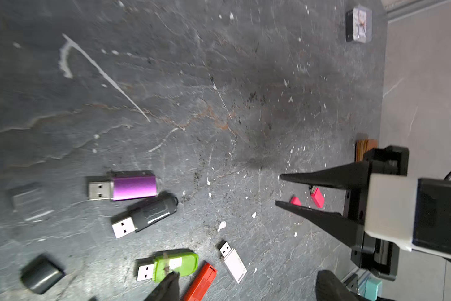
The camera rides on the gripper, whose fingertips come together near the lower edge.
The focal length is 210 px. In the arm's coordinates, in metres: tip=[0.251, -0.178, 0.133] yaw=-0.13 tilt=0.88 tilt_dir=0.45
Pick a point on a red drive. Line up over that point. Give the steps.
Red drive: pixel (204, 280)
Going straight down, the gripper lands at: (151, 227)
Error right in the image: about 0.048 m
Error up in the image: about -0.060 m
Image right, in the arm's axes = (cos(yaw), sin(yaw)) = (cos(-0.13), sin(-0.13)) = (0.992, -0.130)
Image up, in the arm's axes = (-sin(yaw), cos(yaw)) = (0.130, 0.992)
Move = error right * image right + error up * image up = 0.048 * (0.992, -0.130) + (-0.060) * (0.130, 0.992) = (0.040, -0.066) m
New position = tip + move = (0.251, -0.178) + (0.040, -0.066) = (0.291, -0.244) m
Length of the move = sqrt(0.040^2 + (-0.066)^2) = 0.077 m
Lined up before the move (within 0.02 m)? 0.077 >= 0.02, so no
